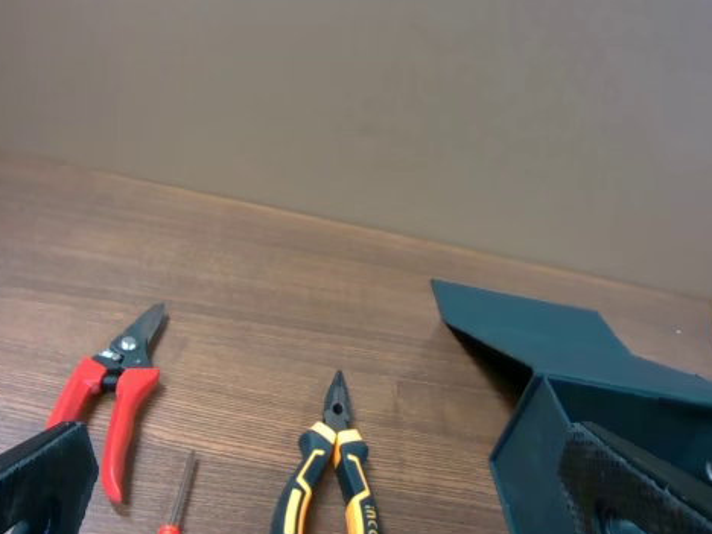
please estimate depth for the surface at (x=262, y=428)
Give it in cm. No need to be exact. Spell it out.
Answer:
thirty-one centimetres
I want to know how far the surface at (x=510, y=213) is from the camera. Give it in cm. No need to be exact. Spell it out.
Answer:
sixty-three centimetres
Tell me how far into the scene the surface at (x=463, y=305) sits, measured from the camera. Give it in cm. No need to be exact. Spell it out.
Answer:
fifty-one centimetres
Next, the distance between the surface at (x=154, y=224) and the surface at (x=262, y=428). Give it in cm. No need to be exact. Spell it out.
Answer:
twenty-nine centimetres
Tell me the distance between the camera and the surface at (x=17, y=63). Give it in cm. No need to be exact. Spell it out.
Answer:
fifty-three centimetres
